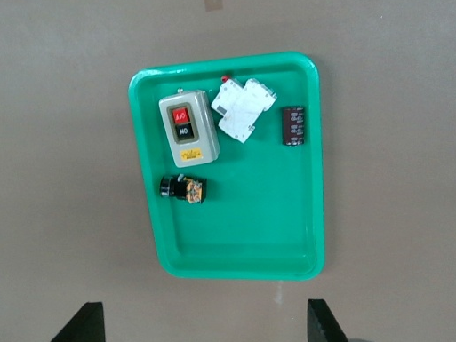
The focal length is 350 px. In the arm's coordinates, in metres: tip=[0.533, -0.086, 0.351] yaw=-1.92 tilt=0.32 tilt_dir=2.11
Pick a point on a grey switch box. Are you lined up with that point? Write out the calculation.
Grey switch box: at (189, 129)
Where the gripper would land: (273, 139)
Error right in the picture: about -0.107 m
Error up in the picture: about 0.022 m
Picture right, in the arm's axes = (cos(yaw), sin(yaw)) = (cos(-1.92), sin(-1.92)) = (-0.342, -0.940)
Picture up, in the arm's axes = (-sin(yaw), cos(yaw)) = (0.940, -0.342)
Move = error right * picture right + error up * picture up = -0.107 * (-0.342, -0.940) + 0.022 * (0.940, -0.342) = (0.057, 0.093) m
Target = tip + move = (0.533, -0.086) + (0.057, 0.093) = (0.590, 0.007) m
Length of the move = sqrt(0.057^2 + 0.093^2) = 0.109 m
Lined up (within 0.02 m)? 0.109 >= 0.02, so no
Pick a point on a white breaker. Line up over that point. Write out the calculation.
White breaker: at (243, 108)
Where the gripper would land: (273, 139)
Error right in the picture: about -0.038 m
Error up in the picture: about 0.048 m
Picture right, in the arm's axes = (cos(yaw), sin(yaw)) = (cos(-1.92), sin(-1.92)) = (-0.342, -0.940)
Picture up, in the arm's axes = (-sin(yaw), cos(yaw)) = (0.940, -0.342)
Move = error right * picture right + error up * picture up = -0.038 * (-0.342, -0.940) + 0.048 * (0.940, -0.342) = (0.058, 0.019) m
Target = tip + move = (0.533, -0.086) + (0.058, 0.019) = (0.591, -0.067) m
Length of the move = sqrt(0.058^2 + 0.019^2) = 0.061 m
Lined up before the move (within 0.02 m)? 0.061 >= 0.02, so no
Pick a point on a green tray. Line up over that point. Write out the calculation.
Green tray: at (236, 244)
Where the gripper would land: (273, 139)
Error right in the picture: about -0.055 m
Error up in the picture: about -0.176 m
Picture right, in the arm's axes = (cos(yaw), sin(yaw)) = (cos(-1.92), sin(-1.92)) = (-0.342, -0.940)
Picture up, in the arm's axes = (-sin(yaw), cos(yaw)) = (0.940, -0.342)
Move = error right * picture right + error up * picture up = -0.055 * (-0.342, -0.940) + (-0.176) * (0.940, -0.342) = (-0.147, 0.112) m
Target = tip + move = (0.533, -0.086) + (-0.147, 0.112) = (0.386, 0.026) m
Length of the move = sqrt((-0.147)^2 + 0.112^2) = 0.185 m
Lined up before the move (within 0.02 m)? 0.185 >= 0.02, so no
